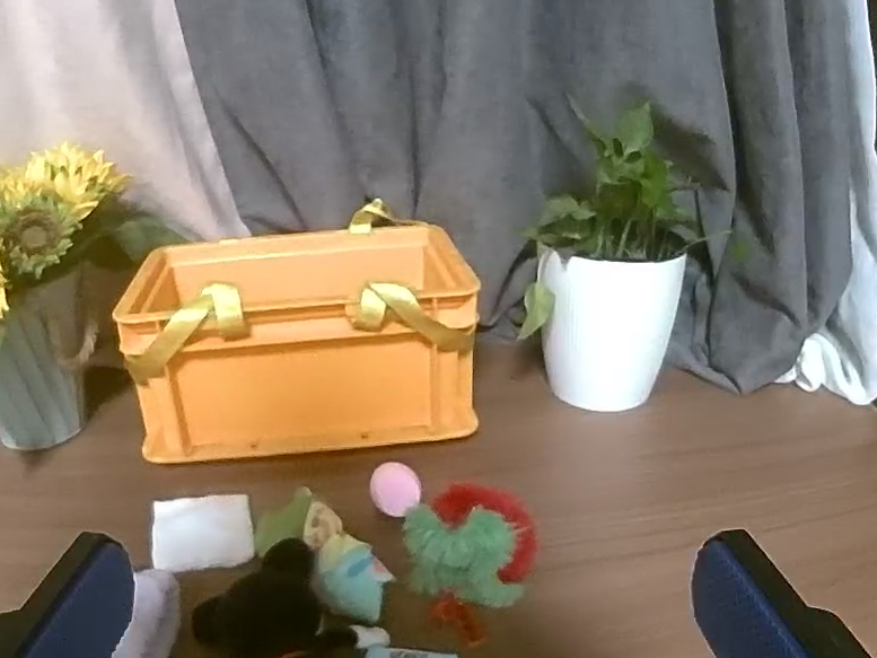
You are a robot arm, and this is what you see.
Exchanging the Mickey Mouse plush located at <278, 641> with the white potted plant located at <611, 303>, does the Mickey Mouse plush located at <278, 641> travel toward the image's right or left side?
right

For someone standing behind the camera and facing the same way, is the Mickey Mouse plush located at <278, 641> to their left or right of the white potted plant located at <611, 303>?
left

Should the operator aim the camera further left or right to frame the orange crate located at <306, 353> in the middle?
left

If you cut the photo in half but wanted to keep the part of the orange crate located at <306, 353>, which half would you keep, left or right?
left

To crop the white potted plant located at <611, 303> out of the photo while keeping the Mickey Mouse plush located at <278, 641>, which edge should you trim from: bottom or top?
top

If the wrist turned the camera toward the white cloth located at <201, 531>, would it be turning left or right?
left

